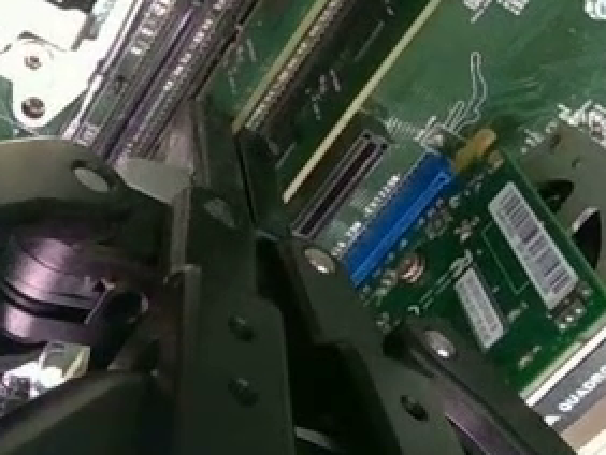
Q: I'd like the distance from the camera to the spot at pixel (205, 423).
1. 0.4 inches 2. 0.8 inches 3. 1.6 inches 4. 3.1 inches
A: 4
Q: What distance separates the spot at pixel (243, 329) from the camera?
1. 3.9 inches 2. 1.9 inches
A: 1
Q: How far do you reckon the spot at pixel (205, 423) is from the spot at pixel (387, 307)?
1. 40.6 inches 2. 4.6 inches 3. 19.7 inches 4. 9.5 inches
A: 2
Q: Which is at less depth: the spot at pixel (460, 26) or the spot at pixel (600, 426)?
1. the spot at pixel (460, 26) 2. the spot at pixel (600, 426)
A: 1
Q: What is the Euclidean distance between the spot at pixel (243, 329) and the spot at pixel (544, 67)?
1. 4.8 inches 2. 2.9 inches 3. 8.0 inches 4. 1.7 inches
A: 1
